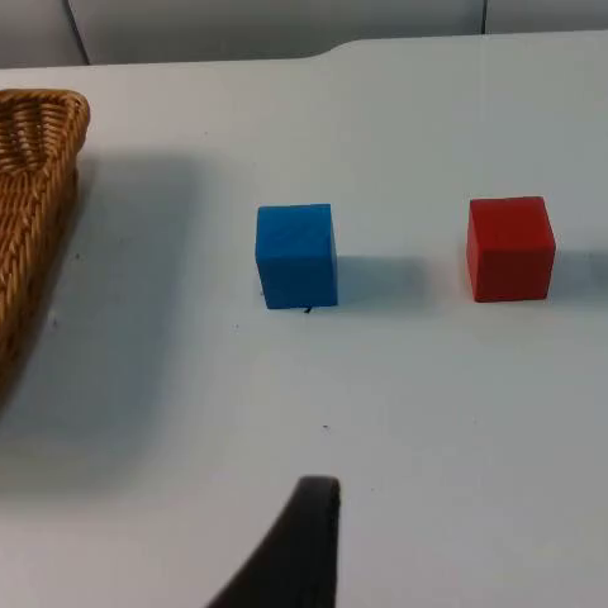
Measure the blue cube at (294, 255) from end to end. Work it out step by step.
Actual span ≈ 6.6 cm
Edge pixels: (292, 205), (298, 307)
Apparent span = √((298 − 292)² + (307 − 205)²) = 102 px
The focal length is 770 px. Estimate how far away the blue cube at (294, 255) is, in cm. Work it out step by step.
Depth = focal length × actual span / apparent span = 770 × 6.6 / 102 = 49.8 cm
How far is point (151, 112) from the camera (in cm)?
65.4
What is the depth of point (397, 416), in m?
0.443
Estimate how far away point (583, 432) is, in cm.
43.2
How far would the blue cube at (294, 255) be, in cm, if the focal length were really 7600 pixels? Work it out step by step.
Depth = focal length × actual span / apparent span = 7600 × 6.6 / 102 = 491.8 cm
